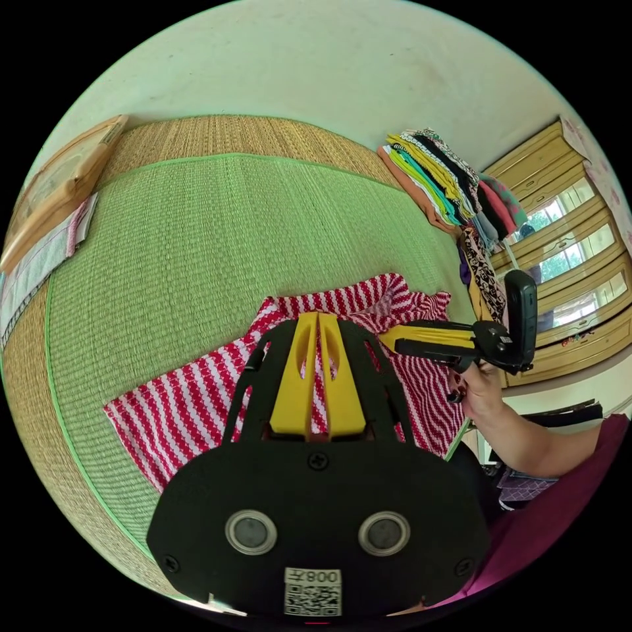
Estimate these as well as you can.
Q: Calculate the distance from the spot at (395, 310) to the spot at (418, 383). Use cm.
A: Somewhere around 16.1 cm.
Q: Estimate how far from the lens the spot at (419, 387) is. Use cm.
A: Maybe 34.0 cm.
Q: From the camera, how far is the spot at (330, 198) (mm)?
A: It's roughly 394 mm from the lens.
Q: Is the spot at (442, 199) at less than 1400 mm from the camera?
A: Yes
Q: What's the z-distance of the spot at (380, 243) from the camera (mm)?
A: The spot at (380, 243) sits about 435 mm away.
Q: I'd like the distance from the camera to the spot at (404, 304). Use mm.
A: The depth is 359 mm.
